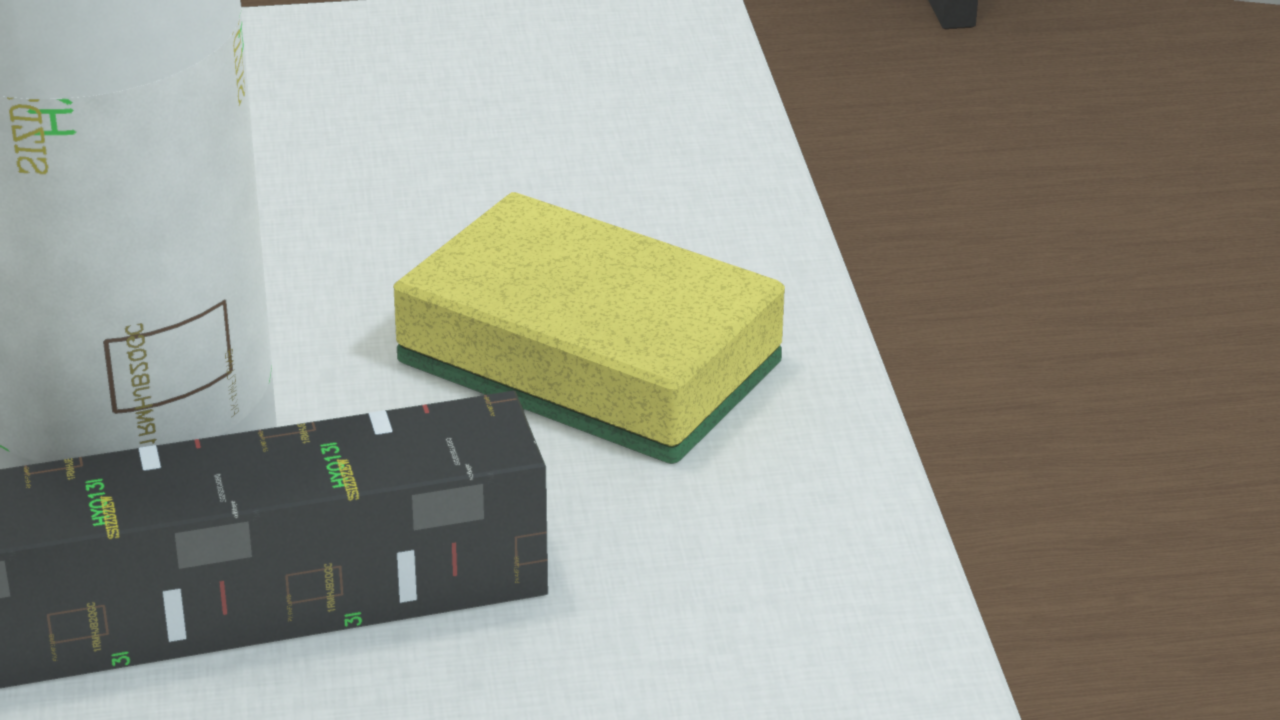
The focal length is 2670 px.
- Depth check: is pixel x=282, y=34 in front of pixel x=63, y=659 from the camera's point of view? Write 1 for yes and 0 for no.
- 0
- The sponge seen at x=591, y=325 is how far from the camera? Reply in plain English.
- The depth is 80.6 centimeters.
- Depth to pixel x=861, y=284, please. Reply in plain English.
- 247.2 centimeters.
